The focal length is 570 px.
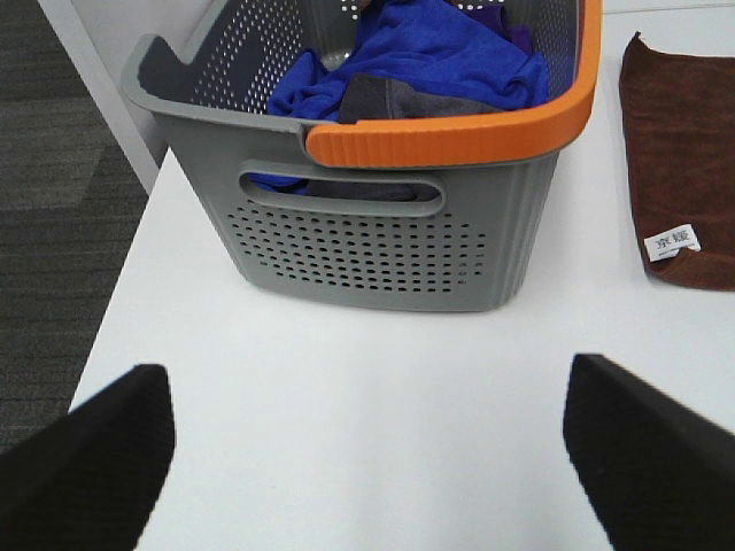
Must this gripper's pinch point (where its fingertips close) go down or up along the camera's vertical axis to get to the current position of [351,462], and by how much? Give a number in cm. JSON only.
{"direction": "down", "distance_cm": 10.4}

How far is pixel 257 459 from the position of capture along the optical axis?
14.69 inches

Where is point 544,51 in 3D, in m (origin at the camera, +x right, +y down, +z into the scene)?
(0.159, -0.177, 0.507)

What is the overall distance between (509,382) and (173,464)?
231mm

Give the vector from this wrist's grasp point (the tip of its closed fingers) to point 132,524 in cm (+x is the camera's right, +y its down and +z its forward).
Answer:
(-4.1, 1.7, -1.9)

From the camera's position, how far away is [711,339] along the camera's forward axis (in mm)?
396

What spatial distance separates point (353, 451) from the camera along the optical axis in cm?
37.0

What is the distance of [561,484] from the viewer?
34.5 centimetres

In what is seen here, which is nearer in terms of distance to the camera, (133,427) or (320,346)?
(133,427)

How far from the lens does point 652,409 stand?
3.66 inches

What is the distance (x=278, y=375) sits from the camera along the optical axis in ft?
1.342

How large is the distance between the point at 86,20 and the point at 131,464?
0.490 metres

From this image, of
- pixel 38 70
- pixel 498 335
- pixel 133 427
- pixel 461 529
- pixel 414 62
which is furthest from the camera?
pixel 38 70

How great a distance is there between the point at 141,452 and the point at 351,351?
0.315m

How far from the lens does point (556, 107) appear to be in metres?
0.272

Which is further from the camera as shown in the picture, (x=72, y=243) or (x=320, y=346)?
(x=72, y=243)

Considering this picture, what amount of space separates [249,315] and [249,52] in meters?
0.223

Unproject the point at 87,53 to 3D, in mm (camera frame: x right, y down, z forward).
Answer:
(-243, -173, 501)

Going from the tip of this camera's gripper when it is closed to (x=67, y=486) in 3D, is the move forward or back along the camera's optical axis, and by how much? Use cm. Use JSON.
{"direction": "back", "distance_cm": 4.0}

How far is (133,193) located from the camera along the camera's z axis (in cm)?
145.0

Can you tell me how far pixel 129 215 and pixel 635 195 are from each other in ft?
4.034

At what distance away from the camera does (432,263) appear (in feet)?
1.216

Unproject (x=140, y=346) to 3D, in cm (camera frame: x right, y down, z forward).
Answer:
(-17.2, 7.3, 43.7)

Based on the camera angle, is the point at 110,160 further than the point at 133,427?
Yes

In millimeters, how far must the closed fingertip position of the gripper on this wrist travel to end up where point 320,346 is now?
305

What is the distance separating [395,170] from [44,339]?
46.10 inches

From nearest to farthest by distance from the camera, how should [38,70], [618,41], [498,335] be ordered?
[498,335] < [618,41] < [38,70]
